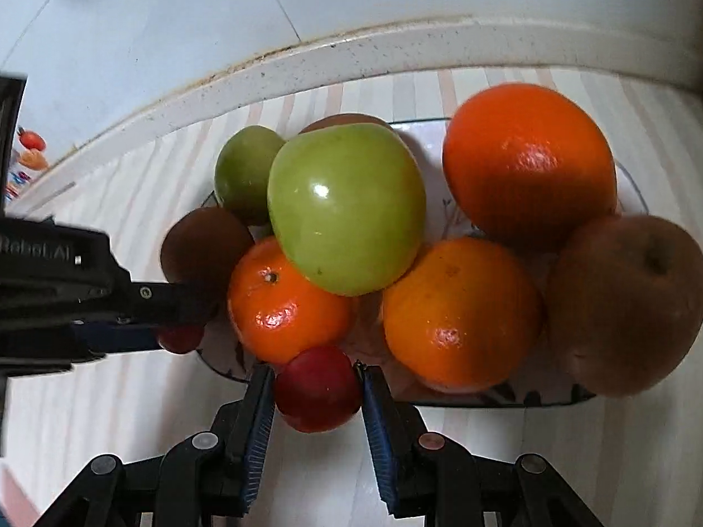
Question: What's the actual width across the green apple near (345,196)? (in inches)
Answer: 2.0 inches

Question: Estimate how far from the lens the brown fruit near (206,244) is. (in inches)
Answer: 6.5 inches

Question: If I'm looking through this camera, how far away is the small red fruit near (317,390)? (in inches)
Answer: 4.1 inches

